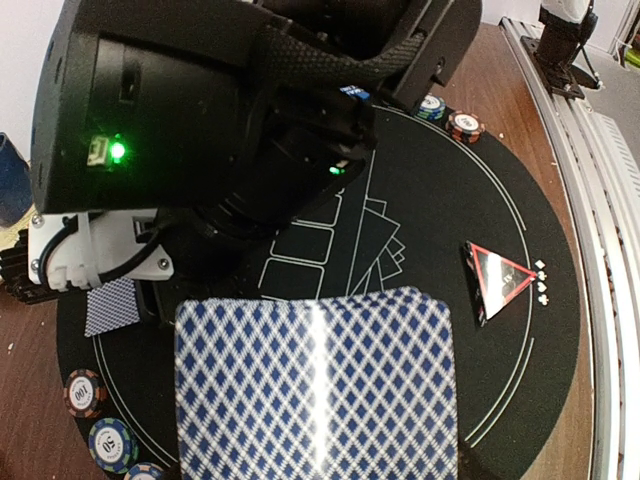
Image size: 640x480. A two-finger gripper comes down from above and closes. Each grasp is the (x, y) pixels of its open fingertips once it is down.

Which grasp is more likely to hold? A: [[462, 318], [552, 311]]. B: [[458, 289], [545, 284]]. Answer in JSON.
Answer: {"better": "B", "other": "slips"}

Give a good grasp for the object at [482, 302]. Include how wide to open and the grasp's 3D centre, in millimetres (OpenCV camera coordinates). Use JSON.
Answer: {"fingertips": [[455, 235], [527, 305]], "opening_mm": 82, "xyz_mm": [130, 15, 246]}

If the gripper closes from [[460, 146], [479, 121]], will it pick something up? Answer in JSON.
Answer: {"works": true}

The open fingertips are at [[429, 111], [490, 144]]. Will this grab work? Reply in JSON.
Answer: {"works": false, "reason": "blocked"}

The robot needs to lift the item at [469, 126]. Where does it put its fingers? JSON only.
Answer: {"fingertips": [[437, 120], [490, 139]]}

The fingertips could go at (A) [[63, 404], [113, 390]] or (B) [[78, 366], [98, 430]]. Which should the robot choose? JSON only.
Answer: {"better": "A", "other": "blocked"}

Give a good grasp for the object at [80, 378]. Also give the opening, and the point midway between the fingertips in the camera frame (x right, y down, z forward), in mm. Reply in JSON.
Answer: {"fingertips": [[81, 432], [93, 358]], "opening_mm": 62, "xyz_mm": [-192, 115, 202]}

